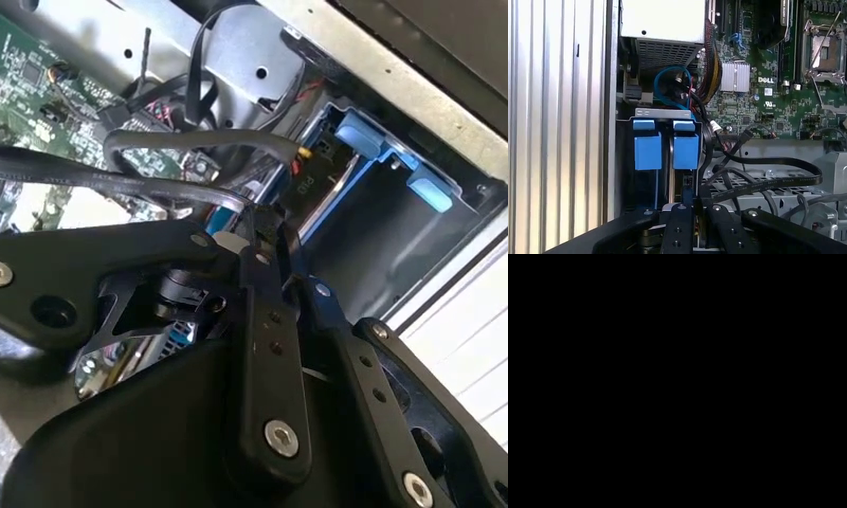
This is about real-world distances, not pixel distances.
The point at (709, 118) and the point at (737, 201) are 126 mm apart.
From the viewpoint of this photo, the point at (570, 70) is 297 mm away.
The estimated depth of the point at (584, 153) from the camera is 302 mm.
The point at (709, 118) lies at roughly 311 mm from the camera.
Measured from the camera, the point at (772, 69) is 322 mm away.
